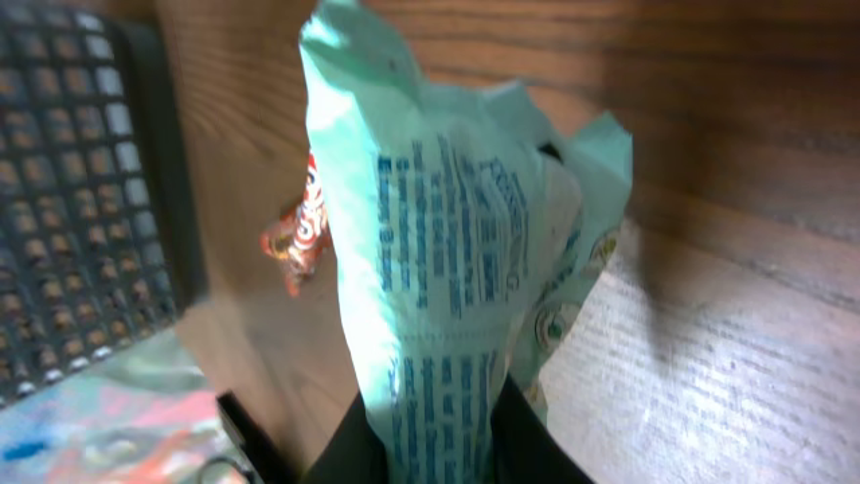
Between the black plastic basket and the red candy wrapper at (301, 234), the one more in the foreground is the red candy wrapper.
